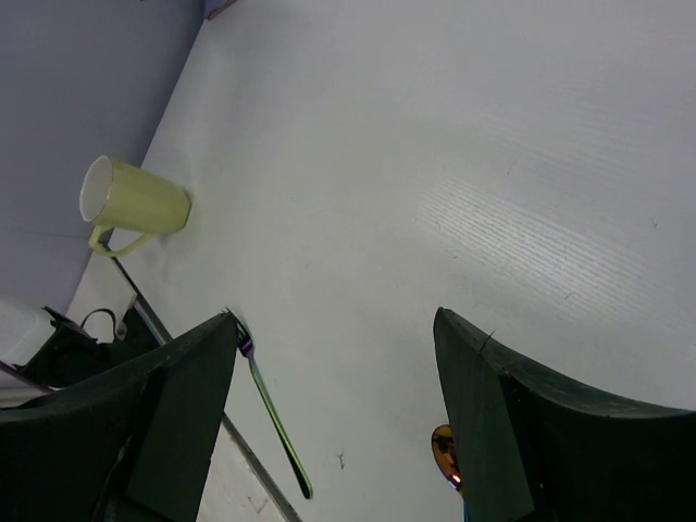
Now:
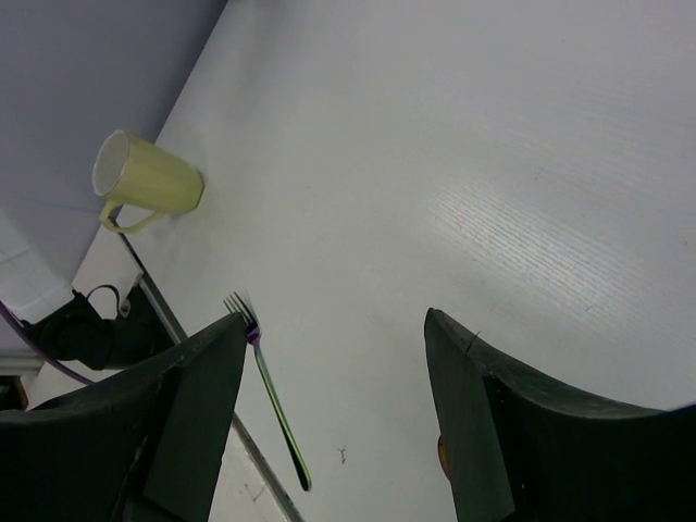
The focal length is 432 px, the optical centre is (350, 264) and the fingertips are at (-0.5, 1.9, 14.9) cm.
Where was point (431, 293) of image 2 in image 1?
[416, 292]
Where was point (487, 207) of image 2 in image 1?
[464, 204]
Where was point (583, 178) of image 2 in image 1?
[554, 170]
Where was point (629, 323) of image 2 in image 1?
[607, 308]
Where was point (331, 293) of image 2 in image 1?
[320, 300]
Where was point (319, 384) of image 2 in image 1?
[314, 392]
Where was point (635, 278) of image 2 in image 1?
[611, 263]
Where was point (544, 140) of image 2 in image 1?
[515, 135]
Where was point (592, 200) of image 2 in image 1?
[563, 190]
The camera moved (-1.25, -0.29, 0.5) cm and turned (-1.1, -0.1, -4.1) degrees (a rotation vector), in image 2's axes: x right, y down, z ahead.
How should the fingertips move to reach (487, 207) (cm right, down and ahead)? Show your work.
In image 1: (464, 204)
Lens distortion: small
Corrected for the turn = (464, 204) rotated by (1.1, 0.1, 4.1) degrees = (469, 204)
Parallax in x = 469 - 487 = -18 px
Pixels from centre = 469 - 350 = 119 px
Depth = (focal length * move right - pixels from centre * move ahead) / parallax = (432 * (-1.25) - 119 * 0.5) / (-18) = (-540 - 59.5) / (-18) = -599.5 / (-18) = 33.3 cm
Right of the camera = (x - centre x) * depth / focal length = (487 - 350) * 33.3 / 432 = 10.6 cm
Down from the camera = (y - centre y) * depth / focal length = (207 - 264) * 33.3 / 432 = -4.4 cm
From the fingertips = (right, down, depth) - fingertips = (10.6, -4.4, 33.3) - (-0.5, 1.9, 14.9) = (11.1, -6.3, 18.4) cm
Between the fingers? no
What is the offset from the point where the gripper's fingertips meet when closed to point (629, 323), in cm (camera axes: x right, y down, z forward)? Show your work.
In image 1: (607, 308)
Lens distortion: small
Corrected for the turn = (607, 308) rotated by (1.1, 0.1, 4.1) degrees = (604, 318)
Parallax in x = 604 - 629 = -25 px
Pixels from centre = 604 - 350 = 254 px
Depth = (focal length * move right - pixels from centre * move ahead) / parallax = (432 * (-1.25) - 254 * 0.5) / (-25) = (-540 - 127) / (-25) = -667 / (-25) = 26.7 cm
Right of the camera: about 17.5 cm
Down from the camera: about 3.7 cm
From the fingertips = (right, down, depth) - fingertips = (17.5, 3.7, 26.7) - (-0.5, 1.9, 14.9) = (18.0, 1.8, 11.8) cm
Between the fingers? no
